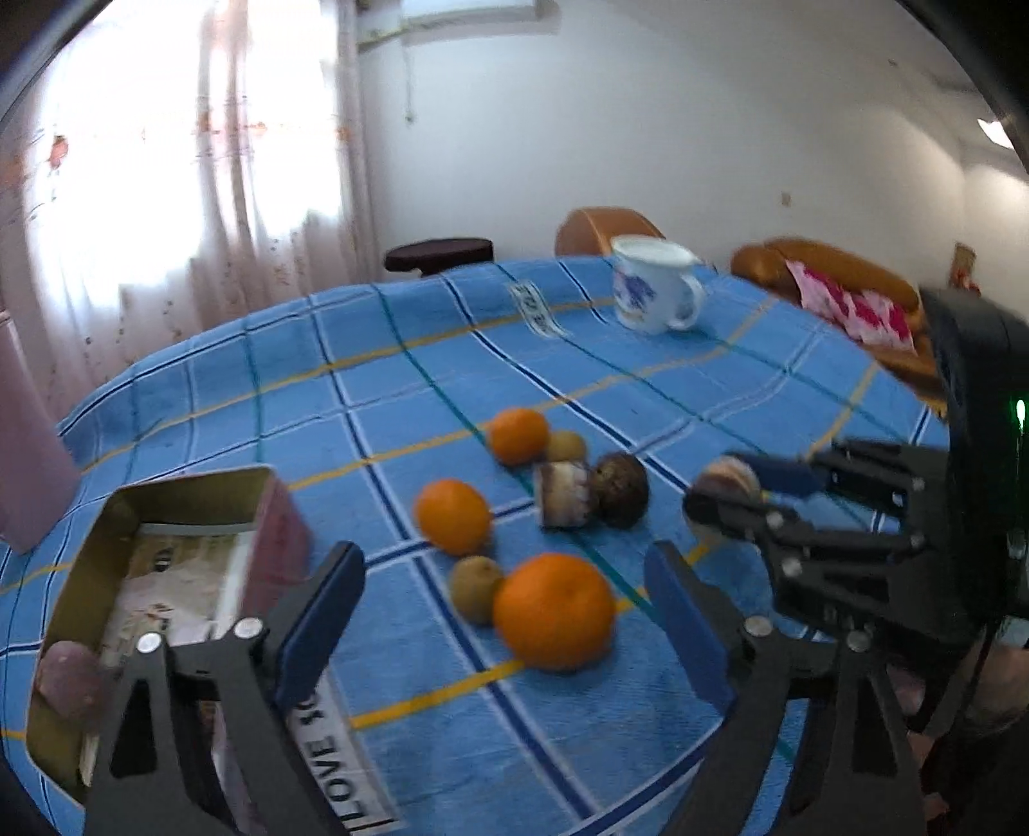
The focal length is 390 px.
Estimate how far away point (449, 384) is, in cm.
32.6
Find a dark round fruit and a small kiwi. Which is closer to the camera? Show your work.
Dark round fruit: pixel (620, 489), depth ~ 18.6 cm
Small kiwi: pixel (565, 445), depth ~ 23.1 cm
Compare the depths: 18.6 < 23.1
Closer: dark round fruit
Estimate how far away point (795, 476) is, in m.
0.144
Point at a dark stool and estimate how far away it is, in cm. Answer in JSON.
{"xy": [441, 251], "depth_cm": 186.7}
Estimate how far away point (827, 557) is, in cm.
9.6
